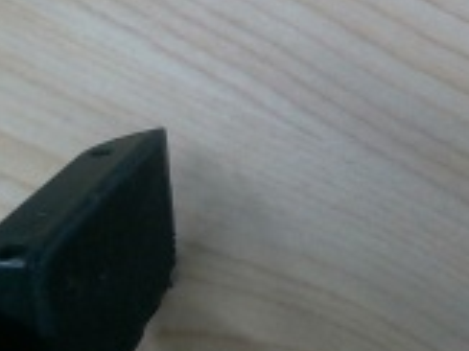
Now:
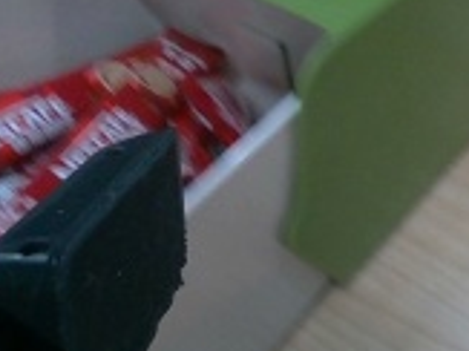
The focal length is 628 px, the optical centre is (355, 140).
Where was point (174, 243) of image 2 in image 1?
on the gripper
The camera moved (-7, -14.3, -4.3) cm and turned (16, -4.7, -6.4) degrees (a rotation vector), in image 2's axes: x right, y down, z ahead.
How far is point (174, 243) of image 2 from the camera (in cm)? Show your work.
Same point in image 1: it moves with the camera, so can't triangulate
Estimated depth ≈ 9.0 cm
